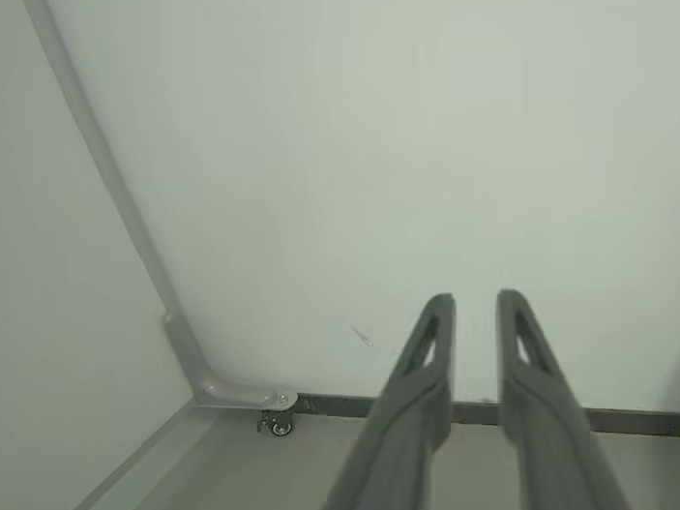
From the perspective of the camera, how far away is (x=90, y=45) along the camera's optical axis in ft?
2.44

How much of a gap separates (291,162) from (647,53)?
0.45 meters

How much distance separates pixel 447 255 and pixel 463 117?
18.4cm

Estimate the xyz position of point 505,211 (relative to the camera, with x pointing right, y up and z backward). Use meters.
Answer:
(0.204, 0.056, -0.581)

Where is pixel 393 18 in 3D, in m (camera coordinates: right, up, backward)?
(0.059, 0.259, -0.547)

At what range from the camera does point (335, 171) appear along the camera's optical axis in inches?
26.31

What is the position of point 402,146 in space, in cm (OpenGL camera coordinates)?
(7.8, 13.4, -60.9)

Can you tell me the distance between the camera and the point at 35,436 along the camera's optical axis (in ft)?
2.33

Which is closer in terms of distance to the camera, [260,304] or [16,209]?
[16,209]

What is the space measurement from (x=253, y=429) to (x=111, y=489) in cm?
22.9

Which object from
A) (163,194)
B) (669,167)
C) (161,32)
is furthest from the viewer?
(163,194)

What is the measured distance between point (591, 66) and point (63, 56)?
69.8 cm

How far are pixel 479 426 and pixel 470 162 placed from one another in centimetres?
42.9

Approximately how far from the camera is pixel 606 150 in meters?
0.50

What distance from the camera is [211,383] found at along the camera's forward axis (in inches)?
36.13

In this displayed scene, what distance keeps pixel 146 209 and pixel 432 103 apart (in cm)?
50.5

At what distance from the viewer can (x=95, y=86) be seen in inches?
30.48

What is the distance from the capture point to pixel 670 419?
0.59 m

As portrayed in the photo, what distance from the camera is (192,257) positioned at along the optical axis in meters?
0.86

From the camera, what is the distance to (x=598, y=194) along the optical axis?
51.9 cm

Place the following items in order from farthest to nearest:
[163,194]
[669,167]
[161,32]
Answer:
[163,194]
[161,32]
[669,167]

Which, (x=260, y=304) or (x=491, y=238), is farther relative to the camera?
(x=260, y=304)

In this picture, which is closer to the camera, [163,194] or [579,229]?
[579,229]
